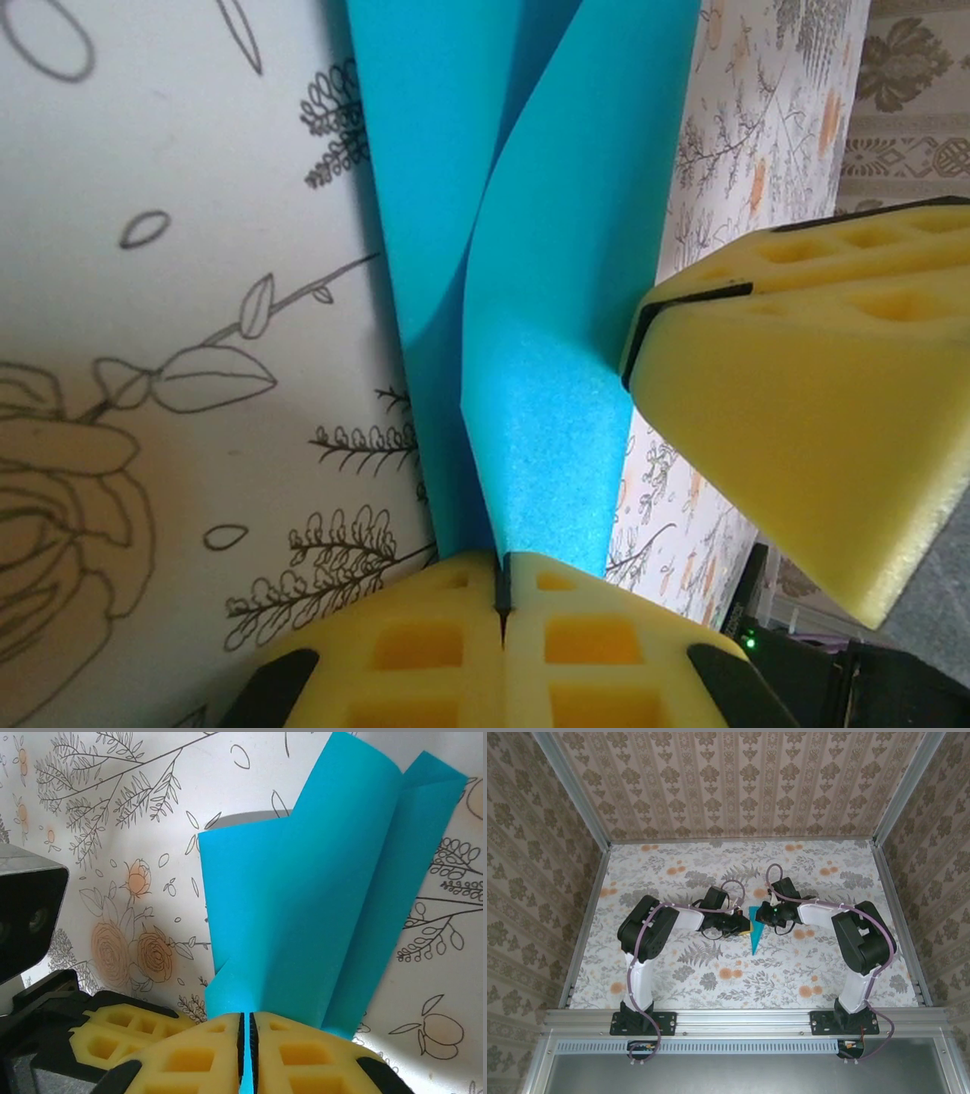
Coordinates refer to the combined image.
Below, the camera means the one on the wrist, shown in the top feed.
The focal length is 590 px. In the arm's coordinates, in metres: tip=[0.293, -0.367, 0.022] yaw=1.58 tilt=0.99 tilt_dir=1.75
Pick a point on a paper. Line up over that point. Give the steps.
Paper: at (561, 304)
Where the gripper would land: (463, 565)
Offset right in the image ≈ 0.014 m
Offset up in the image ≈ 0.042 m
Image right, in the arm's axes = (cos(yaw), sin(yaw)) = (cos(1.58), sin(1.58)) = (-0.009, 1.000)
Image up, in the arm's axes = (-sin(yaw), cos(yaw)) = (-1.000, -0.009)
Move = offset right * image right + offset up * image up = 0.014 * (-0.009, 1.000) + 0.042 * (-1.000, -0.009) = (-0.042, 0.014) m
Goal = tip + move = (0.293, -0.367) + (-0.042, 0.014) = (0.251, -0.353) m
Distance to move = sqrt((-0.042)^2 + 0.014^2) = 0.044 m
Lined up to begin with (within 0.02 m)? 0.044 >= 0.02, so no
